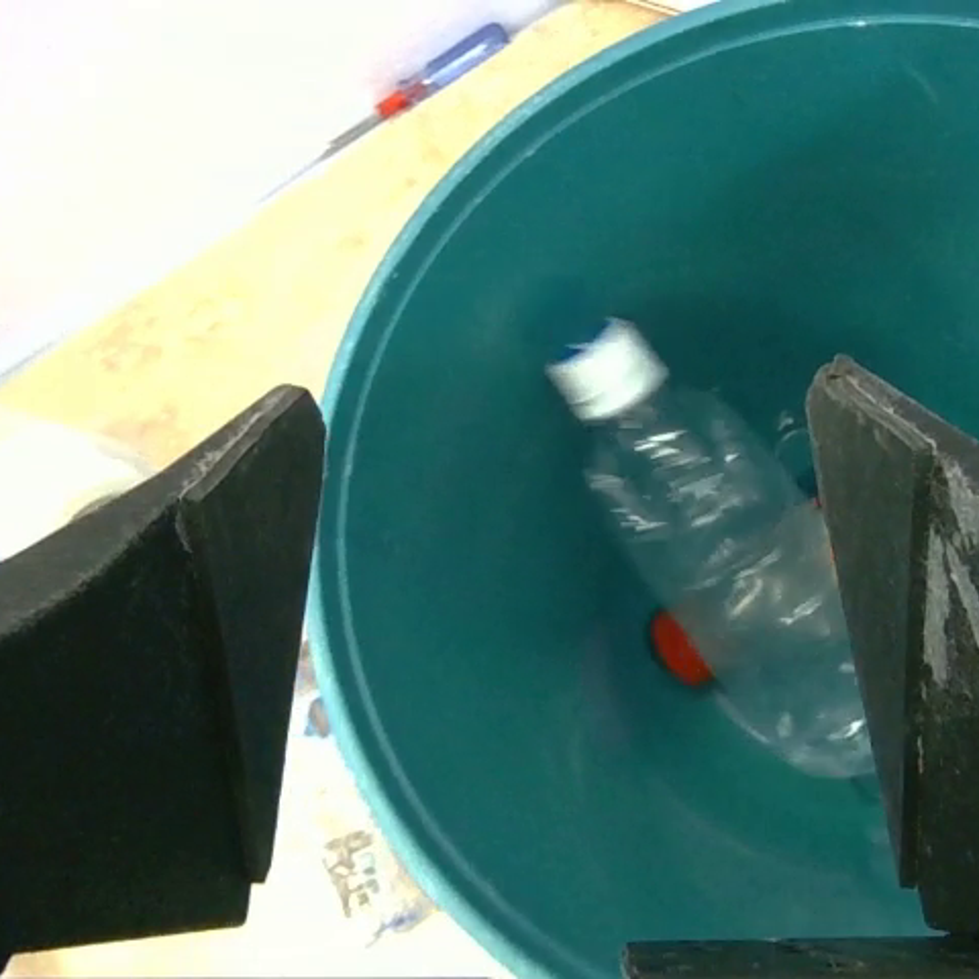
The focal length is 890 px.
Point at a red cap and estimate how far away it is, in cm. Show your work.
Pixel: (676, 647)
Opposite edges: (653, 617), (699, 685)
Apparent span = √((699 - 653)² + (685 - 617)²) = 82 px
Actual span ≈ 3.1 cm
Depth = focal length · actual span / apparent span = 890 · 3.1 / 82 = 33.6 cm
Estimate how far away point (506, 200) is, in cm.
27.3
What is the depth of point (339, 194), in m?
0.539
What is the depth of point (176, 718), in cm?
9.3
